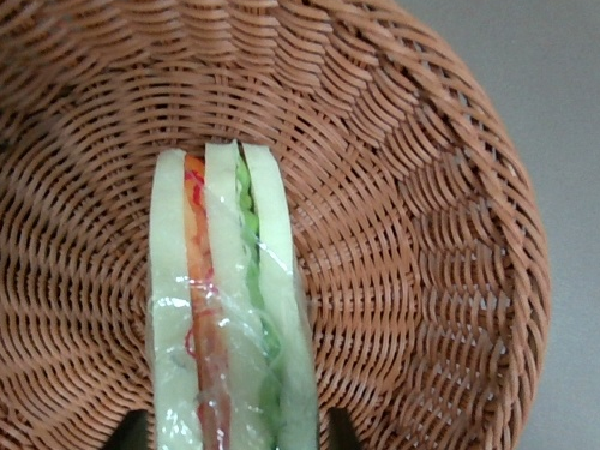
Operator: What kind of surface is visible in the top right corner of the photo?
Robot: A plain grey surface
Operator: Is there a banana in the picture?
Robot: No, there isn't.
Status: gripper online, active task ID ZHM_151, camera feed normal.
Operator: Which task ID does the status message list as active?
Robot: The active task ID is ZHM_151.
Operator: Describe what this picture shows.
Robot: A sandwich in clear plastic wrap, with orange-red and green fillings, lies in a round brown woven basket on a grey surface.
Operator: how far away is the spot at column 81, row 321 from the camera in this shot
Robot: 21.4 centimetres
